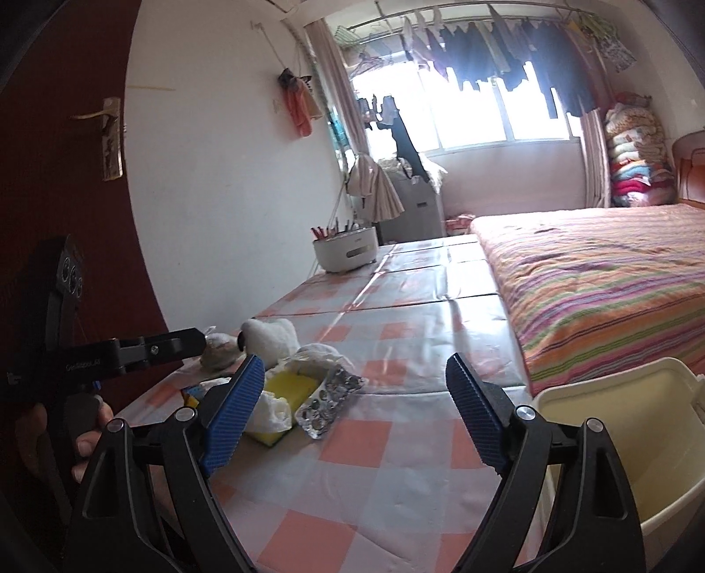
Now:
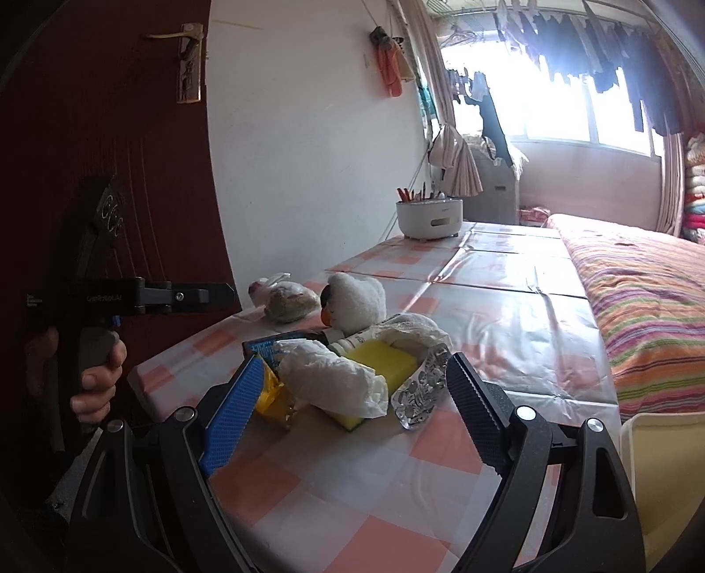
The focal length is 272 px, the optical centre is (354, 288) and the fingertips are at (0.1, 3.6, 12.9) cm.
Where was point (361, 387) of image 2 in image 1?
[264, 408]
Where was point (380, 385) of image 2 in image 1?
[282, 406]
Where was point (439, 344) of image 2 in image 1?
[336, 366]
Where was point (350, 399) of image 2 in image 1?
[258, 419]
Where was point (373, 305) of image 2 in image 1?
[282, 342]
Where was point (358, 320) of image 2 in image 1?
[270, 357]
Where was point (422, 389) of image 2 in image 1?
[326, 405]
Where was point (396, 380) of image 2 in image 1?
[299, 400]
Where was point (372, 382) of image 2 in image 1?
[272, 403]
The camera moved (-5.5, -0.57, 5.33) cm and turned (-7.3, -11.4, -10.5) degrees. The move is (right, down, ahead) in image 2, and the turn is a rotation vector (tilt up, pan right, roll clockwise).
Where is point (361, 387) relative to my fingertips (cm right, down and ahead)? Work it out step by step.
Same point in image 1: (264, 408)
Lens distortion: too large to triangulate
Depth ≈ 17.6 cm
Right of the camera ≈ 0.5 cm
Down from the camera ≈ 6.7 cm
From the fingertips = (right, down, depth) − fingertips = (0.5, 6.7, 17.6) − (0.1, 3.6, 12.9) = (0.4, 3.1, 4.7) cm
Would closing now pinch that exact spot? no
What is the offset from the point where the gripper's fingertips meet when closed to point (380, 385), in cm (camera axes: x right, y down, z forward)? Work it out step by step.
Same point in image 1: (282, 406)
Lens distortion: too large to triangulate
Depth ≈ 17.9 cm
Right of the camera ≈ 1.8 cm
Down from the camera ≈ 6.7 cm
From the fingertips = (right, down, depth) − fingertips = (1.8, 6.7, 17.9) − (0.1, 3.6, 12.9) = (1.7, 3.1, 5.0) cm
Would closing now pinch that exact spot? no
